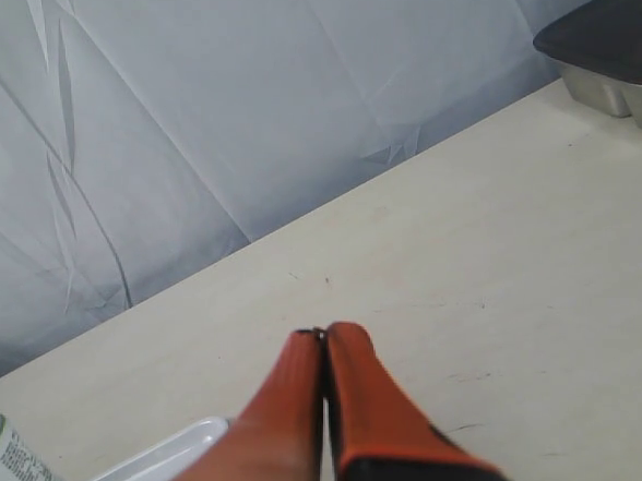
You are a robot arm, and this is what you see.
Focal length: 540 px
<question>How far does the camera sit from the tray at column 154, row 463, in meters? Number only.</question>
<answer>0.467</answer>
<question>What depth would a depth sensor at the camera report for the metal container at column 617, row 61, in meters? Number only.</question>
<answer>0.464</answer>
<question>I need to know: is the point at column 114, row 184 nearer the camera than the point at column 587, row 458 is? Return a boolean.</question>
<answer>False</answer>
